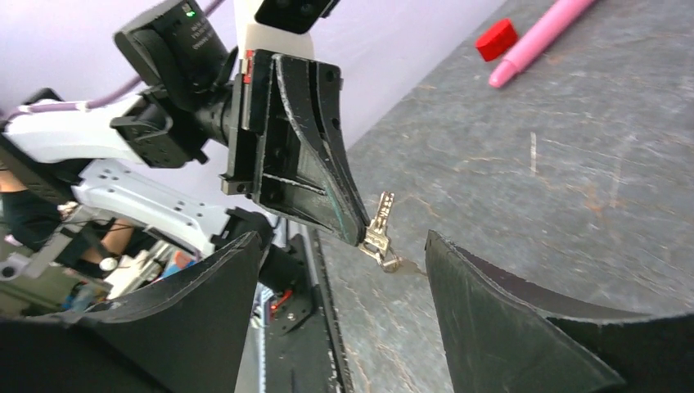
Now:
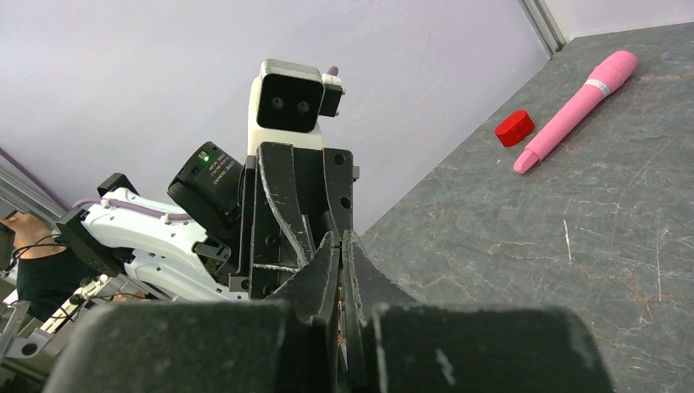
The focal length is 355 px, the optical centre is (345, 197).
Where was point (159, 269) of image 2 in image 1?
[111, 191]
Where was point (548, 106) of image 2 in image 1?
[536, 14]
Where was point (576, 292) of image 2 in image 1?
[534, 203]
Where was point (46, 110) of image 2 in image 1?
out of view
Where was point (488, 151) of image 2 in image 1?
[468, 67]
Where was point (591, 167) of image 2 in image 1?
[568, 77]
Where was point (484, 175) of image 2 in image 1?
[461, 92]
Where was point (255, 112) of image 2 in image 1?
moved
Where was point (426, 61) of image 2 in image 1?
out of view
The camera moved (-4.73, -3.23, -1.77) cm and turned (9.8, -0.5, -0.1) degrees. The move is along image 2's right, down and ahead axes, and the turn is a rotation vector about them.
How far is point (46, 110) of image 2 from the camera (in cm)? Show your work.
Match in image 1: out of view, so can't triangulate
Depth: about 64.8 cm
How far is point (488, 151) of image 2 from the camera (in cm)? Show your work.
Match in image 1: (468, 67)
Lens distortion: small
With the camera's turn undone = (468, 67) rotated by (-9.8, 0.5, 0.1) degrees = (466, 132)
Parallax in x = 466 - 488 = -22 px
Pixels from centre = 466 - 345 = 121 px
Depth = (focal length * move right - pixels from centre * move ahead) / parallax = (355 * (-4.73) - 121 * (-1.77)) / (-22) = (-1679.15 - (-214.17)) / (-22) = -1464.98 / (-22) = 66.6 cm
